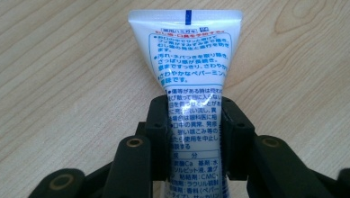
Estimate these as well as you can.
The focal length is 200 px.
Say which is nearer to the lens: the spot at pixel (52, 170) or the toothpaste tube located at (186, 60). The toothpaste tube located at (186, 60)
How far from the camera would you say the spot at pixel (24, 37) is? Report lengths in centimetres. 12.3 centimetres
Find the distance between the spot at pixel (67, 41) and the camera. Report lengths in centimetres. 12.5 centimetres
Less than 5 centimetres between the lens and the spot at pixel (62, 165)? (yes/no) No
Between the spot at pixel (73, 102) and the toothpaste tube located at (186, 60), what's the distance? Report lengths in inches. 3.0 inches
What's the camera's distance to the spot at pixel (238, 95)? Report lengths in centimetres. 12.8 centimetres
